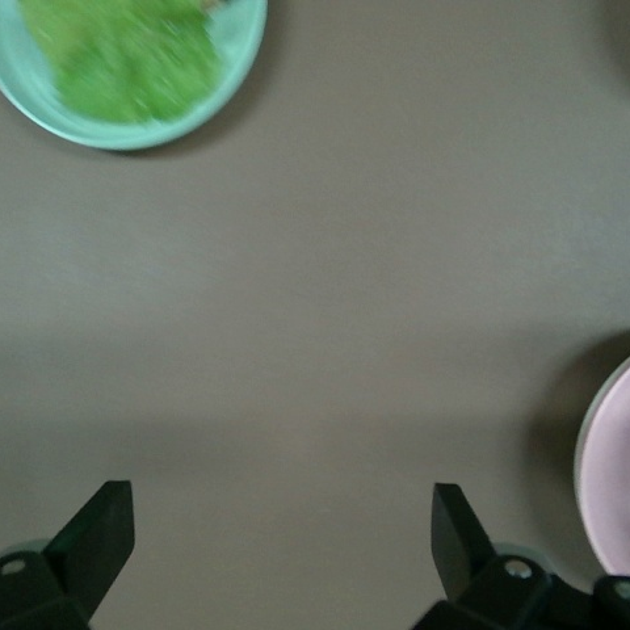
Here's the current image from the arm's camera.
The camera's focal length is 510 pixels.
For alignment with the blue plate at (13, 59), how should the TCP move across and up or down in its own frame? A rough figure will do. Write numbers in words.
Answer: twenty centimetres left, twenty-two centimetres up
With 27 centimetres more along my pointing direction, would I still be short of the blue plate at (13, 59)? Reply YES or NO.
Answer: NO
